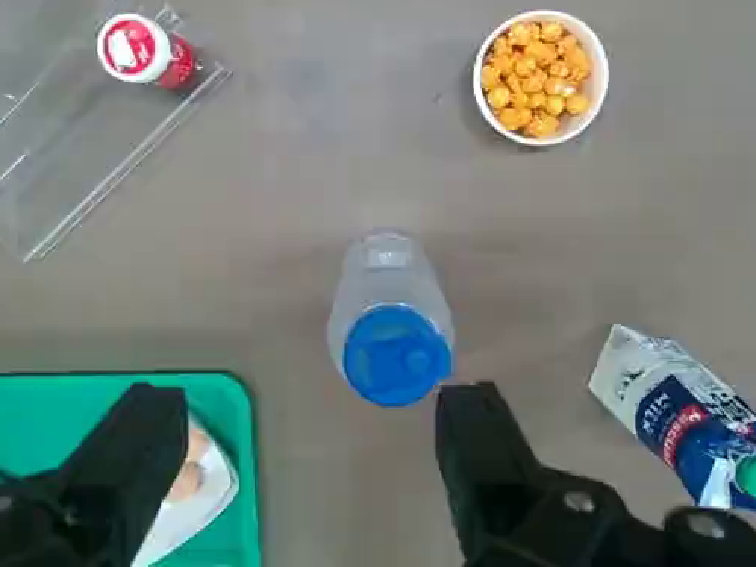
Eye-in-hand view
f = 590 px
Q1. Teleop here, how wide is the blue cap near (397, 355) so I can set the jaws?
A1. 62 millimetres

